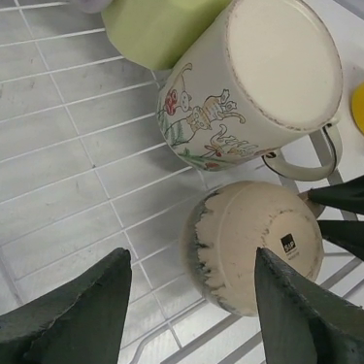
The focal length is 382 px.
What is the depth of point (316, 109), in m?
0.254
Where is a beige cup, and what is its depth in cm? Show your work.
Location: (248, 250)
Endpoints: (192, 279), (308, 207)
Size in the image = sqrt((308 - 192)^2 + (279 - 207)^2) = 137 px
Real size ≈ 9.7 cm
Depth = focal length * real size / size in the image = 382 * 9.7 / 137 = 27.0 cm
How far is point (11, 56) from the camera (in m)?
0.314
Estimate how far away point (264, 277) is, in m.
0.127
